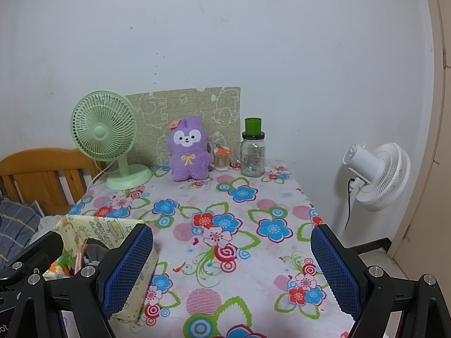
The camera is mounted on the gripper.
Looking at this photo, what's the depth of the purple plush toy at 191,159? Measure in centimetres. 67.9 cm
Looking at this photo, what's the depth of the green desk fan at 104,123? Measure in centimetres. 51.4 cm
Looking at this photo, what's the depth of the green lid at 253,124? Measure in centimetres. 65.0 cm
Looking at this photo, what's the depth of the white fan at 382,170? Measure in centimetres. 67.0 cm
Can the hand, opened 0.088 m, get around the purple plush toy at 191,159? no
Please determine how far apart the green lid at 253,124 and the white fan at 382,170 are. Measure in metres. 0.529 m
